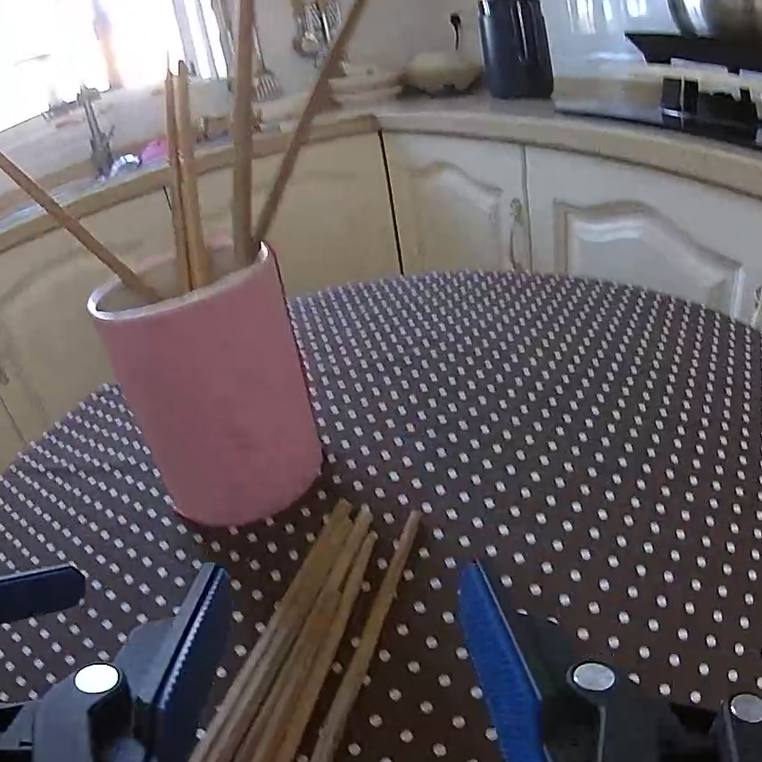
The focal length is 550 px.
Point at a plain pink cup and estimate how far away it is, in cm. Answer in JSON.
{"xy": [206, 364], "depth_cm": 20.5}
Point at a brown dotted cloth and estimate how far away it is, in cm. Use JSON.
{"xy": [666, 484], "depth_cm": 21.6}
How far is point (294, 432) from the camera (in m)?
0.24
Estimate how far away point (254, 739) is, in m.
0.16
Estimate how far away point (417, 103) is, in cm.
104.6
